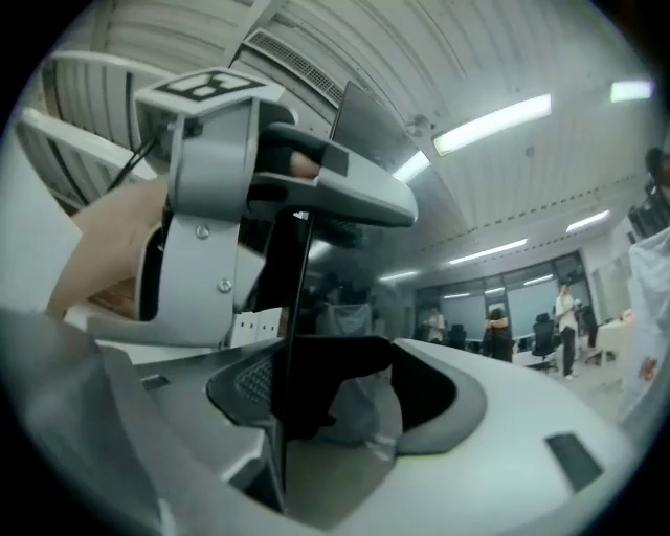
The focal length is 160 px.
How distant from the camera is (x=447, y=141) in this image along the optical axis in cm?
87.3

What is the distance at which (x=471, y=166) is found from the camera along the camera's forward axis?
1.30m

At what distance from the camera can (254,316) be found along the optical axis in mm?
330

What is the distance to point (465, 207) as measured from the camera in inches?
72.44

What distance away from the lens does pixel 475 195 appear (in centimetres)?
161.1
